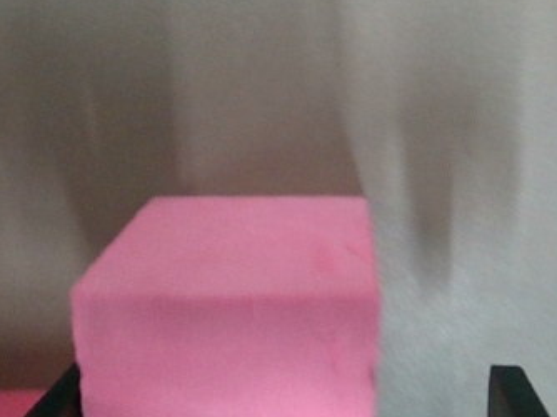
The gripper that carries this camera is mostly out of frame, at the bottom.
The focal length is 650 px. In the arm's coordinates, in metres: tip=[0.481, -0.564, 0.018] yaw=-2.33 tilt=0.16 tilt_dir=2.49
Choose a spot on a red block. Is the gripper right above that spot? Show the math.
Red block: pixel (230, 394)
Spot straight below the gripper: (298, 401)
Offset right in the picture: about -0.011 m
Offset up in the picture: about 0.027 m
Picture right, in the arm's axes = (cos(yaw), sin(yaw)) = (cos(-2.33), sin(-2.33)) = (-0.688, -0.725)
Picture up, in the arm's axes = (-sin(yaw), cos(yaw)) = (0.725, -0.688)
Move = offset right * picture right + offset up * picture up = -0.011 * (-0.688, -0.725) + 0.027 * (0.725, -0.688) = (0.027, -0.011) m
New position = tip + move = (0.481, -0.564) + (0.027, -0.011) = (0.508, -0.575) m
Distance to move = sqrt(0.027^2 + (-0.011)^2) = 0.029 m
Lined up (within 0.02 m)? 0.029 >= 0.02, so no
